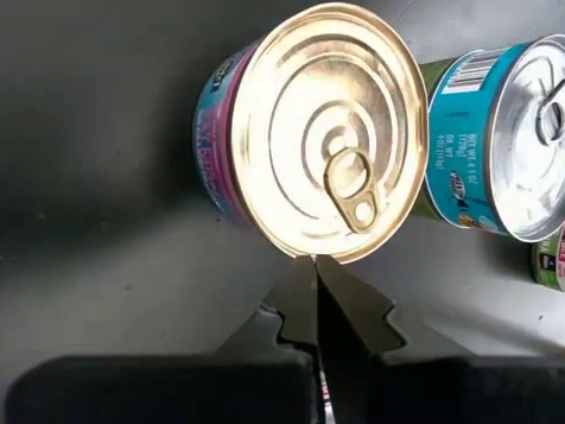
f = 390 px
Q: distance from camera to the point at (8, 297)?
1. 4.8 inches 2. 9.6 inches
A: 1
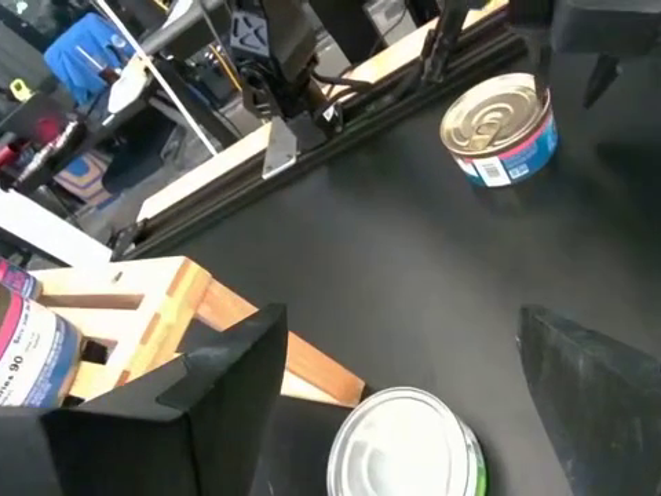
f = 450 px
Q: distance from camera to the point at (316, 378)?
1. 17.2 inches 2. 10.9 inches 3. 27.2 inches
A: 2
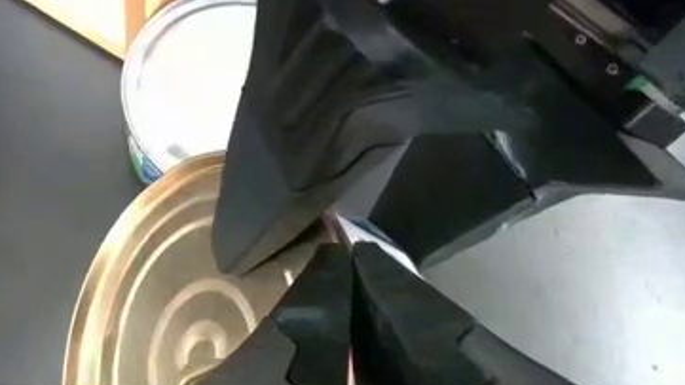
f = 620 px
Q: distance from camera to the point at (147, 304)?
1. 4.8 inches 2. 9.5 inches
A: 1
